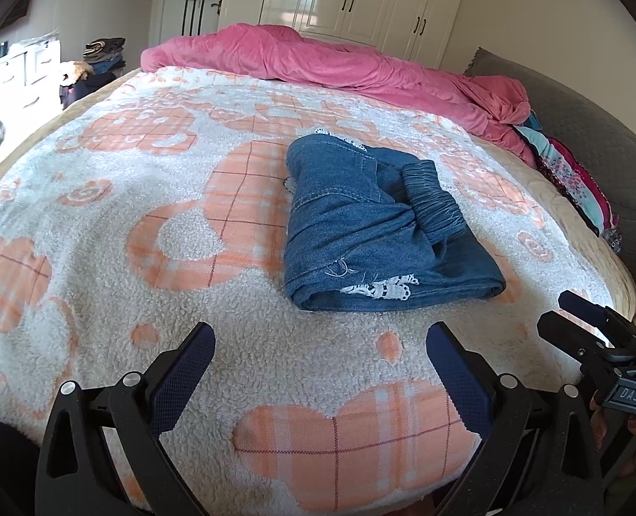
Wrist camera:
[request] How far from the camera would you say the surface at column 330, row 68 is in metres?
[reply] 0.650
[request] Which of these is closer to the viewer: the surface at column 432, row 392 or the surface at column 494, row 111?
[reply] surface at column 432, row 392
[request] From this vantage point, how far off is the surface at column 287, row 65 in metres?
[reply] 0.620
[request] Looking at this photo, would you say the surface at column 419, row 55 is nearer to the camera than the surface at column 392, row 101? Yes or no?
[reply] No
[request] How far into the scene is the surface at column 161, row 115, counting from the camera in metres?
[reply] 0.328
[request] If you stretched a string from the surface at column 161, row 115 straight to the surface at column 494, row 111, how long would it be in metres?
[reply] 1.211
